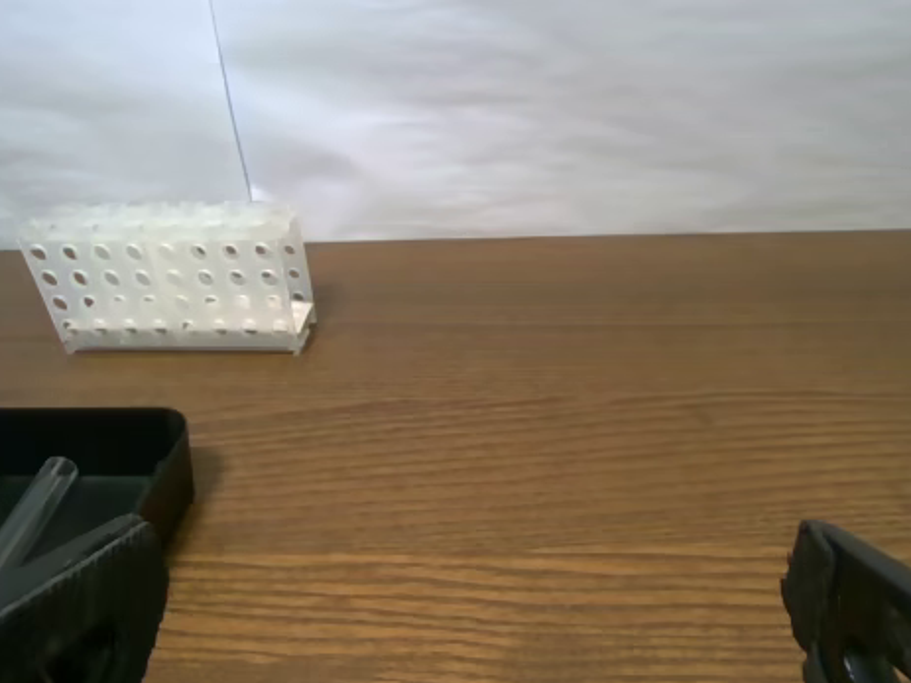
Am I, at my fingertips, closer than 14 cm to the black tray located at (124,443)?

no

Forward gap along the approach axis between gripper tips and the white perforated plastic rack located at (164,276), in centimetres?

34.0 cm

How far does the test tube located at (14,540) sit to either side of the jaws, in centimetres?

left 23.0 cm

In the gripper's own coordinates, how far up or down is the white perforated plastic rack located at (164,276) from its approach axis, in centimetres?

down 8.5 cm

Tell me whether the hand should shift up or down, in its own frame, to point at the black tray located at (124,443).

down

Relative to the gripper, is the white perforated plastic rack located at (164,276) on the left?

yes

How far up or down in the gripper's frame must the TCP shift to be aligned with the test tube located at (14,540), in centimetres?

down 15.4 cm

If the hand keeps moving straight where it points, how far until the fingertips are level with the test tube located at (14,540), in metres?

0.158 m

